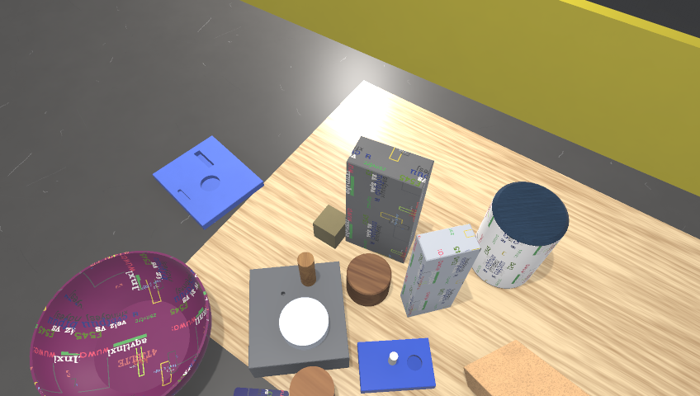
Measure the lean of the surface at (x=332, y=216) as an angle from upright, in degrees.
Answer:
90
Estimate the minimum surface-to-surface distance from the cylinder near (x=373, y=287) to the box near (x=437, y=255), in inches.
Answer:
0.5
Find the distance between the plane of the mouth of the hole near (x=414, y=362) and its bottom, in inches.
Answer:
0.2
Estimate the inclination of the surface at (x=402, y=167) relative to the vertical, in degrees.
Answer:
90
